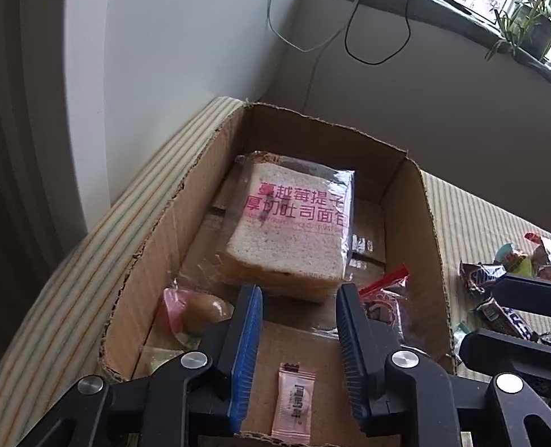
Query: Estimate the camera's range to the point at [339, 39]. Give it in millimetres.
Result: The point at [339, 39] sits about 671 mm away.
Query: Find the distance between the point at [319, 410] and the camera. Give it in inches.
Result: Depth: 7.3 in.
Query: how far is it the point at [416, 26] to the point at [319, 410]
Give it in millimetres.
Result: 729 mm or so.
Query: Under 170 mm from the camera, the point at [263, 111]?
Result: no
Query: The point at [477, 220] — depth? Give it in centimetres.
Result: 37.7 cm, roughly.
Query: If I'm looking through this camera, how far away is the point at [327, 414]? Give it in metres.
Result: 0.184 m or so.
